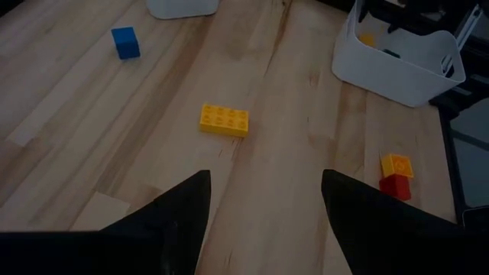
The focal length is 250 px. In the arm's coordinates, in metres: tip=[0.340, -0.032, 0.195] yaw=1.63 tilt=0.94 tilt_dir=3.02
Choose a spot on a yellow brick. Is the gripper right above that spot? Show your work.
Yellow brick: pixel (224, 121)
Where the gripper would land: (213, 250)
Error right in the picture ~ -0.001 m
Error up in the picture ~ 0.154 m
Picture right, in the arm's axes = (cos(yaw), sin(yaw)) = (cos(1.63), sin(1.63)) = (-0.059, 0.998)
Picture up, in the arm's axes = (-sin(yaw), cos(yaw)) = (-0.998, -0.059)
Move = error right * picture right + error up * picture up = -0.001 * (-0.059, 0.998) + 0.154 * (-0.998, -0.059) = (-0.154, -0.010) m
New position = tip + move = (0.340, -0.032) + (-0.154, -0.010) = (0.186, -0.042) m
Distance to move = sqrt((-0.154)**2 + (-0.010)**2) = 0.154 m
Lined up (within 0.02 m)? 0.154 >= 0.02, so no
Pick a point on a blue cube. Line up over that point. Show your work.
Blue cube: pixel (125, 42)
Where the gripper would land: (213, 250)
Error right in the picture ~ -0.148 m
Error up in the picture ~ 0.256 m
Picture right, in the arm's axes = (cos(yaw), sin(yaw)) = (cos(1.63), sin(1.63)) = (-0.059, 0.998)
Picture up, in the arm's axes = (-sin(yaw), cos(yaw)) = (-0.998, -0.059)
Move = error right * picture right + error up * picture up = -0.148 * (-0.059, 0.998) + 0.256 * (-0.998, -0.059) = (-0.247, -0.163) m
New position = tip + move = (0.340, -0.032) + (-0.247, -0.163) = (0.093, -0.195) m
Distance to move = sqrt((-0.247)**2 + (-0.163)**2) = 0.296 m
Lined up before moving (within 0.02 m)? 0.296 >= 0.02, so no
